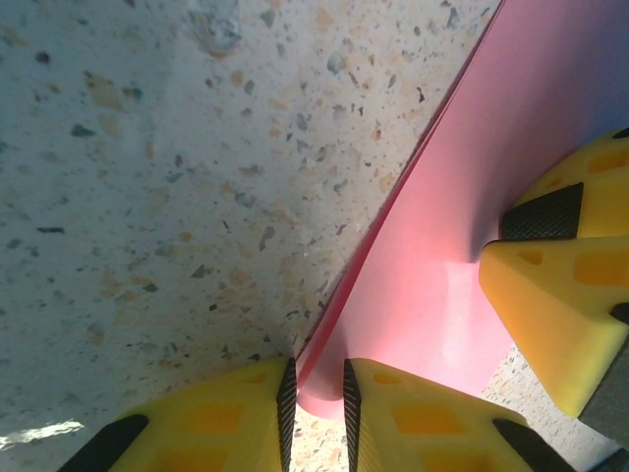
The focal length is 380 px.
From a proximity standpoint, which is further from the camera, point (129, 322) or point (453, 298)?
point (453, 298)

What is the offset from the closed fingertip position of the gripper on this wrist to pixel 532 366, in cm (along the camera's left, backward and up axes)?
(-5.3, -0.1, 0.2)

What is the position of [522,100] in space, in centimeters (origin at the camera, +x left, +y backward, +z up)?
(-5.2, -9.5, 3.4)

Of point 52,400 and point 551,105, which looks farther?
point 551,105

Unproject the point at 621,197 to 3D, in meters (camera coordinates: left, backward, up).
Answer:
(-0.078, -0.096, 0.010)

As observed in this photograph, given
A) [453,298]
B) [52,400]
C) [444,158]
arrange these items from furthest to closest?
[453,298] > [444,158] > [52,400]

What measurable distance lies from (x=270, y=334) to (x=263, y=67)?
55 millimetres

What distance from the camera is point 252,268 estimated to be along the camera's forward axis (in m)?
0.07

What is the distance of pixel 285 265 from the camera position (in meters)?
0.08

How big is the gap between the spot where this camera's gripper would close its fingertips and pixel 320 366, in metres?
0.005

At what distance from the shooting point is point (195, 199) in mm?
64

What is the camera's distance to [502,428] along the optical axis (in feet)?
0.20

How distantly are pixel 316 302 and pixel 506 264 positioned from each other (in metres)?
0.05

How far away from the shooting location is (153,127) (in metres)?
0.06

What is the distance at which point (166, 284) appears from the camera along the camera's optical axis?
0.07 m

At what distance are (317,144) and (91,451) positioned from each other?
6.1 cm

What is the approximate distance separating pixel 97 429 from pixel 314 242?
0.182 feet

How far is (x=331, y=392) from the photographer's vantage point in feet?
0.35

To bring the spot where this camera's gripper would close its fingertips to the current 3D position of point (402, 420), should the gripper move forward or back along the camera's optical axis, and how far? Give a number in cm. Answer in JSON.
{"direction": "back", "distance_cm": 2.7}

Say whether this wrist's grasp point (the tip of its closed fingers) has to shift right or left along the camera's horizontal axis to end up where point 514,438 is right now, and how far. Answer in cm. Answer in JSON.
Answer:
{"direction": "right", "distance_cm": 2.9}

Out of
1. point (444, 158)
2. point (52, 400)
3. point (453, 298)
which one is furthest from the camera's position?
point (453, 298)

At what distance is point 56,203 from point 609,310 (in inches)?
3.73

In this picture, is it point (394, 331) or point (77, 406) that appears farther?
point (394, 331)

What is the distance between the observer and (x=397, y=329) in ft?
0.36

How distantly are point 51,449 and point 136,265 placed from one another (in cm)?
4.0

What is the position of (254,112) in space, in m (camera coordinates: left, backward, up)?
(0.010, -0.063, 0.020)

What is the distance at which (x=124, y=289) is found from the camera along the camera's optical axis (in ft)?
0.21
